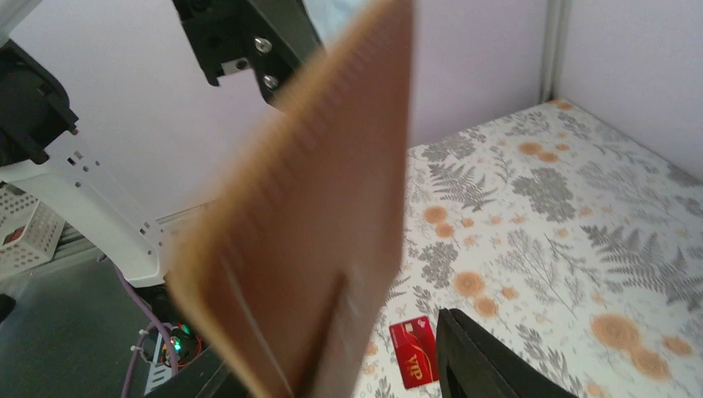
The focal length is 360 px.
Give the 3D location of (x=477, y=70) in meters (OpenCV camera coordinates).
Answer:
(0.255, -0.270, 0.729)

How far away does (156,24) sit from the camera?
0.56 m

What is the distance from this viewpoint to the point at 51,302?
0.68 meters

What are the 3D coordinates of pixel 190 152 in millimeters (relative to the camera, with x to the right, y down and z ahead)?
(-326, -100, 710)

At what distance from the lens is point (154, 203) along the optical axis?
2.523 ft

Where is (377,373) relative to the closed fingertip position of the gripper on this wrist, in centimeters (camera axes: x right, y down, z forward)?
(2.9, 18.0, 34.8)

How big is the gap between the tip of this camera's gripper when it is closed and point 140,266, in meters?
0.42

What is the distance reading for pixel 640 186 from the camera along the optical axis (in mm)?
548

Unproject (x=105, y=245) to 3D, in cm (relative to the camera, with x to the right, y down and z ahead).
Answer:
(-27.8, 4.8, 39.6)

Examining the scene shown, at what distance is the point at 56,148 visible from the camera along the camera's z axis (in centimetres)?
33.3

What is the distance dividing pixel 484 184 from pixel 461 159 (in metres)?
0.09

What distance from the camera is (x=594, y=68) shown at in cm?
65.4

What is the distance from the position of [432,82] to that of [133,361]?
0.72m

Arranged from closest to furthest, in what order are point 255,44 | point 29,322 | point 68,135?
point 255,44 → point 68,135 → point 29,322

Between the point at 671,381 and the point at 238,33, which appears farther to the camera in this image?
the point at 671,381

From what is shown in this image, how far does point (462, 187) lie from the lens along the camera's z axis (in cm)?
64.2

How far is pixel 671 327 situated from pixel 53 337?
3.000 feet

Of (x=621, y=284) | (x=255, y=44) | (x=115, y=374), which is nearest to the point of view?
(x=255, y=44)

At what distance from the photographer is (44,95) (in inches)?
12.85

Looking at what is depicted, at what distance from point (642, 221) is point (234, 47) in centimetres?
58.6

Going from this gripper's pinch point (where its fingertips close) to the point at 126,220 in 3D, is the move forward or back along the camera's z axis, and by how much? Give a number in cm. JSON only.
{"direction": "forward", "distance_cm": 30.0}

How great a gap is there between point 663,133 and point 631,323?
342 millimetres

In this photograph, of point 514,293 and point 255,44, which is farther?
point 514,293

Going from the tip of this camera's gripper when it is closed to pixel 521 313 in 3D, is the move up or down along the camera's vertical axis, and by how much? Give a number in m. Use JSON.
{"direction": "down", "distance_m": 0.108}

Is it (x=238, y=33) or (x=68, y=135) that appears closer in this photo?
(x=238, y=33)

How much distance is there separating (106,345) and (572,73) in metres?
0.99

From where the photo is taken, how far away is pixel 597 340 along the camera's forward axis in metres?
0.41
